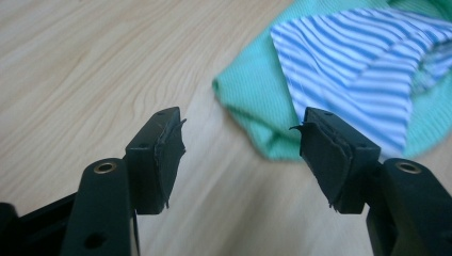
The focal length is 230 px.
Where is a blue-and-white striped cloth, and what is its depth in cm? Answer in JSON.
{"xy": [365, 57], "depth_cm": 15.1}
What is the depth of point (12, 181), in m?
0.14
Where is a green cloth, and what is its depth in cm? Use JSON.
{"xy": [249, 88], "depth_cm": 15.0}
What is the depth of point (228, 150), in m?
0.14
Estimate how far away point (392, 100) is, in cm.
13.3
